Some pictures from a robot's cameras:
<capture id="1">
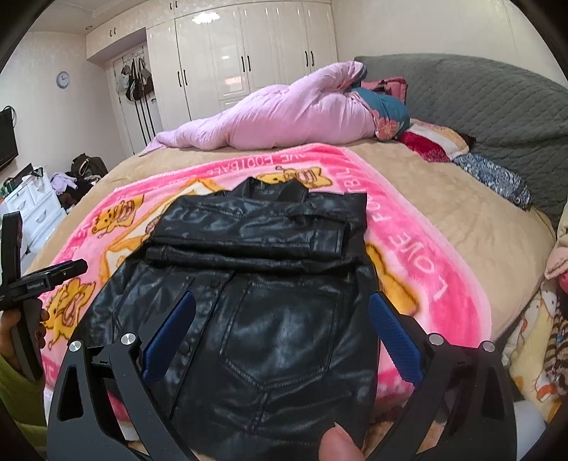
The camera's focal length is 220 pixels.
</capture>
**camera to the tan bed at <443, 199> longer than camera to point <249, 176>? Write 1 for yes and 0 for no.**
0

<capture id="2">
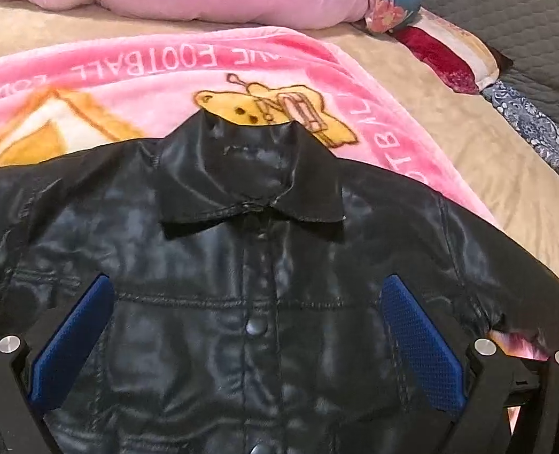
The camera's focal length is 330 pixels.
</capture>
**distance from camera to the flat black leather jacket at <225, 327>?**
roughly 0.255 metres

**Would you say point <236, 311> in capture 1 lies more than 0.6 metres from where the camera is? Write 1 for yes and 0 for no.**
0

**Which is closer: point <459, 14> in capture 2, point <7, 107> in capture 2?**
point <7, 107> in capture 2

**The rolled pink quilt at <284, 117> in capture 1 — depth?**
roughly 0.811 metres

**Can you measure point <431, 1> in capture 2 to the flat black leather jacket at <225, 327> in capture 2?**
roughly 1.383 metres

